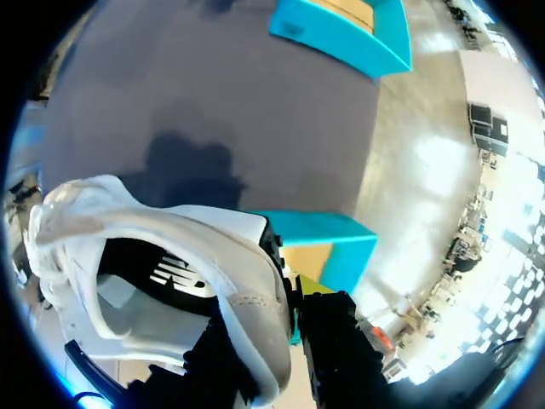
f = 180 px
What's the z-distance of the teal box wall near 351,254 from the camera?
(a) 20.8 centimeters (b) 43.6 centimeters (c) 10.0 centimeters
(b) 43.6 centimeters
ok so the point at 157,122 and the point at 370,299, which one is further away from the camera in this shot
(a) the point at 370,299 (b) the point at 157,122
(a) the point at 370,299
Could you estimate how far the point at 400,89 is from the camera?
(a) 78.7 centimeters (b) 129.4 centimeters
(b) 129.4 centimeters
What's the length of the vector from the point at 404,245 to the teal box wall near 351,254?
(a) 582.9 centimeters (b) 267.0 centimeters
(b) 267.0 centimeters
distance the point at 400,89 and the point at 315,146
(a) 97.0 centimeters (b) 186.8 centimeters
(b) 186.8 centimeters
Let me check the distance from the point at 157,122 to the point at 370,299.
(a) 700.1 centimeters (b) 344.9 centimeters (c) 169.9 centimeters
(b) 344.9 centimeters
